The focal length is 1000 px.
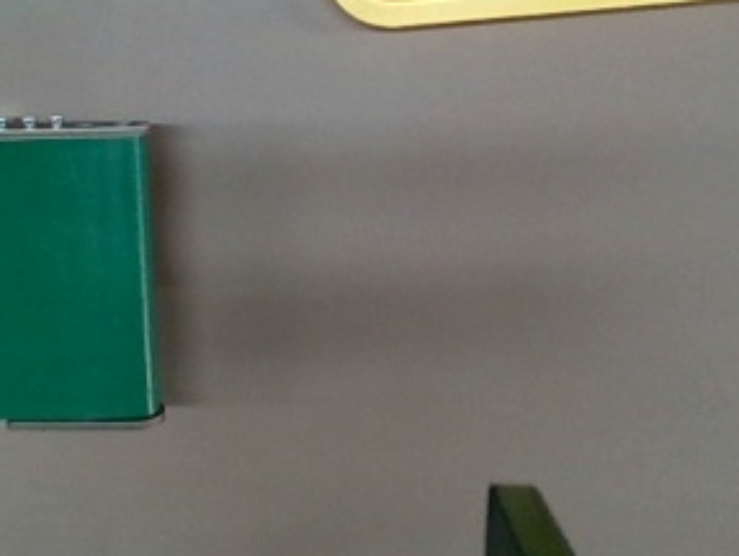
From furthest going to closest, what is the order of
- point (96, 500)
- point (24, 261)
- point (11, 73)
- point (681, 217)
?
1. point (96, 500)
2. point (681, 217)
3. point (11, 73)
4. point (24, 261)

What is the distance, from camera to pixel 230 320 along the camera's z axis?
0.58 m

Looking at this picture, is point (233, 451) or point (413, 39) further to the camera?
point (233, 451)

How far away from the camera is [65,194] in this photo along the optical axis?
0.49 m

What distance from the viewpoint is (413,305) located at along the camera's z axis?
585 millimetres

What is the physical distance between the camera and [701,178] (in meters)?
0.57

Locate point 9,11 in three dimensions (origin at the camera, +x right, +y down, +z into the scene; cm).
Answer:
(-20.0, -14.7, 52.5)

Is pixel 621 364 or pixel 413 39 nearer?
pixel 413 39

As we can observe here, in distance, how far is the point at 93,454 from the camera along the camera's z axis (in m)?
0.60

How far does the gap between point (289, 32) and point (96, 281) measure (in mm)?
170

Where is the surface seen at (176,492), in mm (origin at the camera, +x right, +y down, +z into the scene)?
(-118, 129, 615)

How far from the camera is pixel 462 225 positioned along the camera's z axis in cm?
57.2

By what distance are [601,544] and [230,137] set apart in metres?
0.33

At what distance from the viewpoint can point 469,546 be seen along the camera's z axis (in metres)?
0.63

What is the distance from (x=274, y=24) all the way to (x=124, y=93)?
0.304ft

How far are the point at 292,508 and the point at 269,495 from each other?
1.6 cm

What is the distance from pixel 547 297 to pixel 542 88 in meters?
0.12

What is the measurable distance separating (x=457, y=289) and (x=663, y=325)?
0.12m

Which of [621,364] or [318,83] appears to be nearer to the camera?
[318,83]

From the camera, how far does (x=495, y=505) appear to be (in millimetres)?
152

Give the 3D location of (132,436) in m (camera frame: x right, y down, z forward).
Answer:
(-0.143, 0.094, 0.603)

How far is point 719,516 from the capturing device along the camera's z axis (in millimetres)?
632

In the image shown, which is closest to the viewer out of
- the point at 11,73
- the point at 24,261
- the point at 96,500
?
the point at 24,261
